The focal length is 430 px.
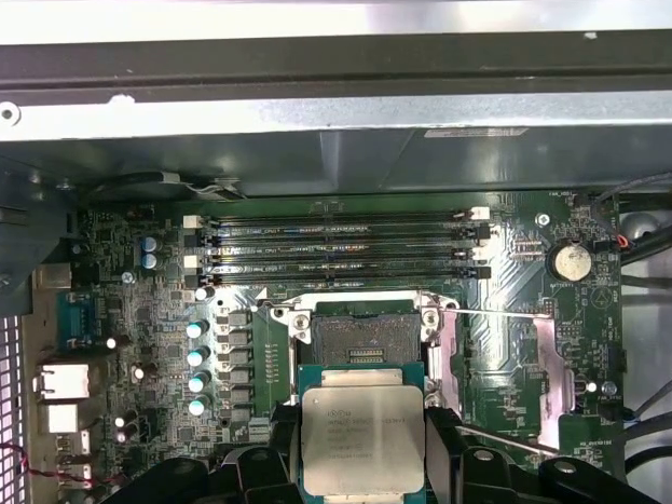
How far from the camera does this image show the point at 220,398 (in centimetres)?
23.5

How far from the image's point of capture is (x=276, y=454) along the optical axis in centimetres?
11.0

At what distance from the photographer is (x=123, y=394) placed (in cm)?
23.5

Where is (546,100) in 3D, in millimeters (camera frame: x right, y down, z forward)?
(43, -31, 86)

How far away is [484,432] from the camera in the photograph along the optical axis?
23.0cm

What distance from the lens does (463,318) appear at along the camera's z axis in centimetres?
23.6

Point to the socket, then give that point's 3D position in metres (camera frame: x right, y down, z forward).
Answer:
(361, 338), at (0.014, 0.047, 0.232)

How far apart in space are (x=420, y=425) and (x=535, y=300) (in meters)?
0.124

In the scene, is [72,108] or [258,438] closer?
[72,108]

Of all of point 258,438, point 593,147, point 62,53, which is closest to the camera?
point 62,53

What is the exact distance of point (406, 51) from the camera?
85mm

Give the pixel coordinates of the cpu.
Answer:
[364, 436]

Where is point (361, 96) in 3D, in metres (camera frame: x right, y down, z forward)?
(0.005, -0.031, 0.086)

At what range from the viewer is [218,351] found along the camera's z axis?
0.773 ft

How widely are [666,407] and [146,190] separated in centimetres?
31.8

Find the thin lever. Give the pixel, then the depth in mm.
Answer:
(499, 312), 235 mm

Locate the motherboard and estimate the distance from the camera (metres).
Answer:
[499, 395], 0.236 metres

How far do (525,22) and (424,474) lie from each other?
140mm

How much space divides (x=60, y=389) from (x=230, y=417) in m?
0.085

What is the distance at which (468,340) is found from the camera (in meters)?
0.236

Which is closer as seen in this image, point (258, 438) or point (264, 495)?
point (264, 495)
